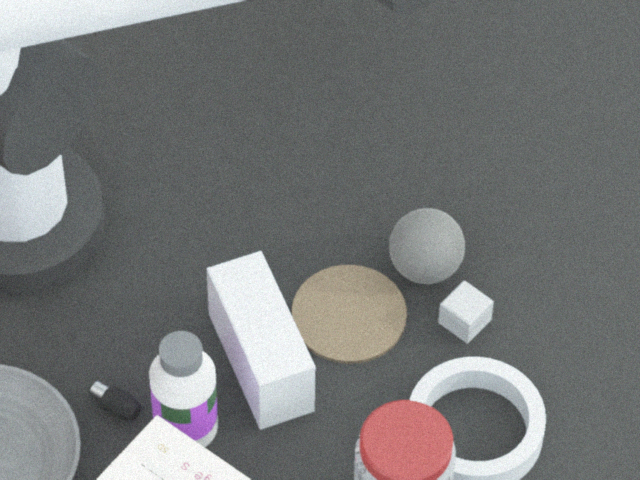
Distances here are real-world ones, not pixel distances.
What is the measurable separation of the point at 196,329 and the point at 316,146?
193 mm

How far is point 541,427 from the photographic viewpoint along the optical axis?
1.727 m

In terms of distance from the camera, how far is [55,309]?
1.809 m

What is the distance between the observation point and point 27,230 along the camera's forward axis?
70.57 inches

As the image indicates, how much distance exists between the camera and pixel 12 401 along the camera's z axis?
1751mm

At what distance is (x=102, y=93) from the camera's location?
1927mm

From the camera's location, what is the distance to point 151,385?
169.2 centimetres

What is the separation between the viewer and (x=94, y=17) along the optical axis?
1579 millimetres

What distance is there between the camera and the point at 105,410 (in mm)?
1751

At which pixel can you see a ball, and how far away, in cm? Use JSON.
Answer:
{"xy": [427, 246], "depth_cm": 178.3}

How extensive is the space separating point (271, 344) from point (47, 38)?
0.287 m

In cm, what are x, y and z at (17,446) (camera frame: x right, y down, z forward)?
(-21.7, 14.8, 173.7)

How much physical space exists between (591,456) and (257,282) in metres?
0.271

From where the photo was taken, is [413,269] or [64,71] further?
[413,269]

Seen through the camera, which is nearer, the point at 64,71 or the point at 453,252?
the point at 64,71

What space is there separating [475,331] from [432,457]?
0.195 metres

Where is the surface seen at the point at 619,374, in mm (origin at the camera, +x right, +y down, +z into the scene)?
(221, 99, 1782)

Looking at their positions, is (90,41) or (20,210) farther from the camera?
(90,41)
